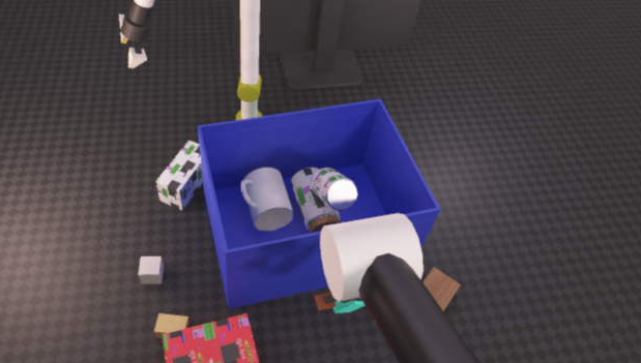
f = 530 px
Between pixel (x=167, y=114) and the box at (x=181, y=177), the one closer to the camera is the box at (x=181, y=177).
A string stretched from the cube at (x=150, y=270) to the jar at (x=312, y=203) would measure 36 centimeters.
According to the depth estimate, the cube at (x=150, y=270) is 104 centimeters from the camera.
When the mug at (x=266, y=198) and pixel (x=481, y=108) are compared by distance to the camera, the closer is the mug at (x=266, y=198).
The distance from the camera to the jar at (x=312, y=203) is 114 centimeters.
